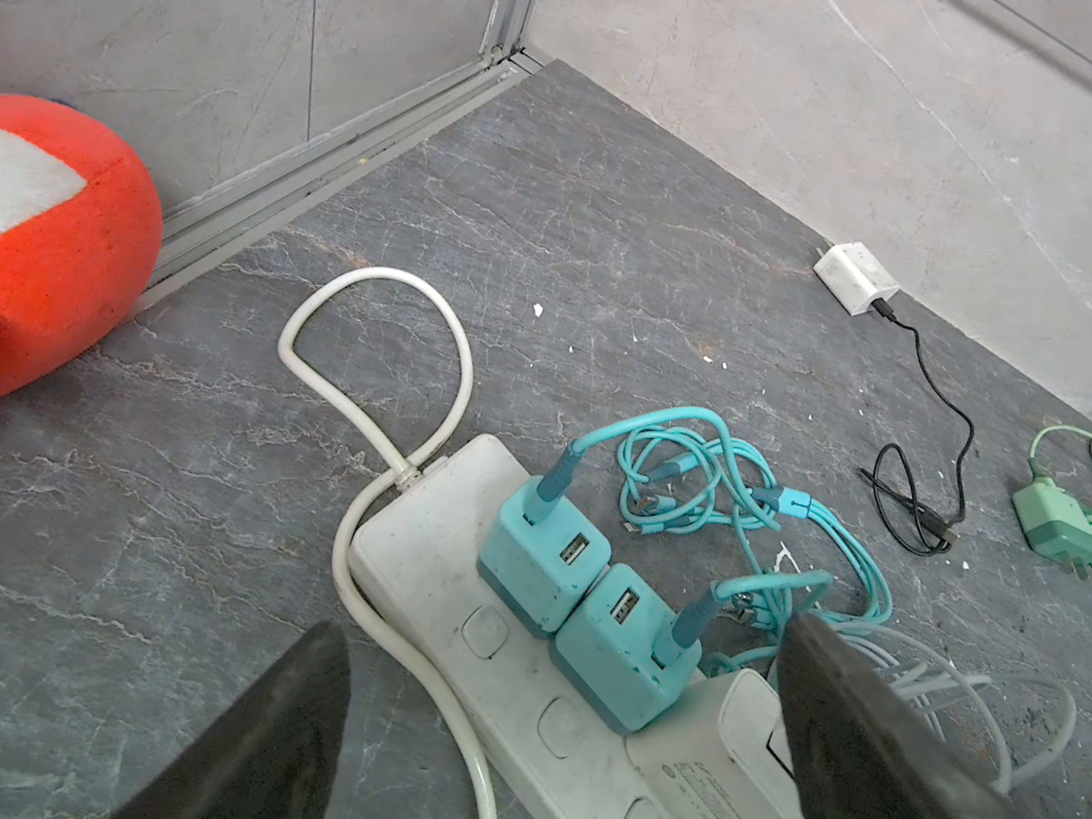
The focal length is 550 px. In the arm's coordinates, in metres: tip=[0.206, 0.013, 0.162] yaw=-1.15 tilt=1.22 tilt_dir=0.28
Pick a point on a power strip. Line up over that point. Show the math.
Power strip: at (559, 756)
Spot straight below the gripper: (407, 777)
Error right in the picture ≈ 0.048 m
Error up in the picture ≈ 0.004 m
Picture right, in the arm's axes = (cos(yaw), sin(yaw)) = (cos(-1.15), sin(-1.15)) = (0.408, -0.913)
Picture up, in the arm's axes = (-sin(yaw), cos(yaw)) = (0.913, 0.408)
Move = error right × picture right + error up × picture up = 0.048 × (0.408, -0.913) + 0.004 × (0.913, 0.408) = (0.023, -0.042) m
Target = tip + move = (0.206, 0.013) + (0.023, -0.042) = (0.229, -0.029) m
Length of the move = √(0.023² + (-0.042)²) = 0.048 m
Already lined up (within 0.02 m)? 0.048 ≥ 0.02, so no
